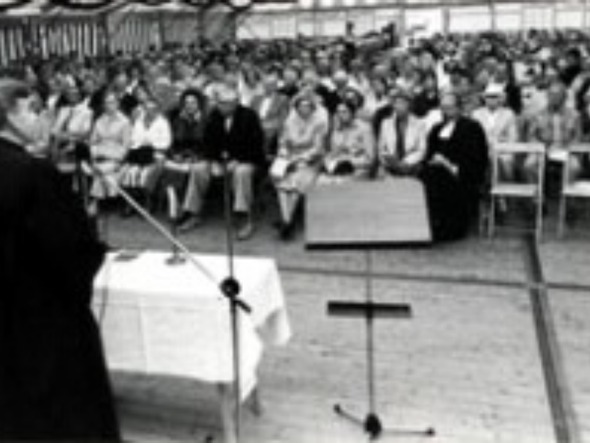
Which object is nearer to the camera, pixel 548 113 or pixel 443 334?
pixel 443 334

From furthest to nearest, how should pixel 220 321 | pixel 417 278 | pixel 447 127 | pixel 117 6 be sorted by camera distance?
pixel 117 6 → pixel 447 127 → pixel 417 278 → pixel 220 321

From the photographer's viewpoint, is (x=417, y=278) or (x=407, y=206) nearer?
(x=407, y=206)

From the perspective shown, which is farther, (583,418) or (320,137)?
(320,137)

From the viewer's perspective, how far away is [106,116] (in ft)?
27.8

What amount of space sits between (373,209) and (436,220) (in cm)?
353

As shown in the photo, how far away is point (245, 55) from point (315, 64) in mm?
6326

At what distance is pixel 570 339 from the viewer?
5207 millimetres

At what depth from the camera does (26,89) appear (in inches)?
117

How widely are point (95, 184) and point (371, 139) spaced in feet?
8.84

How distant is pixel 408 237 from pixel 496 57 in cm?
1185

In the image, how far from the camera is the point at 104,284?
390 centimetres

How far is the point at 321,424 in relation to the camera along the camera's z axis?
421 cm

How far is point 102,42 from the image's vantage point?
22.2 metres

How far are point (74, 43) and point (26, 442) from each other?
18860 millimetres

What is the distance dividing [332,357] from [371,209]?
1.35m

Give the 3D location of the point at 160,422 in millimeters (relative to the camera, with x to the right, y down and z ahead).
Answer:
(-685, 1019, 4269)

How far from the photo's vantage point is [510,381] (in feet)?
15.2

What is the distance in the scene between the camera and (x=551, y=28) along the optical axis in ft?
111

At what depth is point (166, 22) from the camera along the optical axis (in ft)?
88.5

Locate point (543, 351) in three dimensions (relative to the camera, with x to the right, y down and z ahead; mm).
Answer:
(1479, 775, 5018)

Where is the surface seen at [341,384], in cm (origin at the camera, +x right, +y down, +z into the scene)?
(26, 90, 464)

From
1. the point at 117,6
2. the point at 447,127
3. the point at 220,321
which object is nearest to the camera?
the point at 220,321
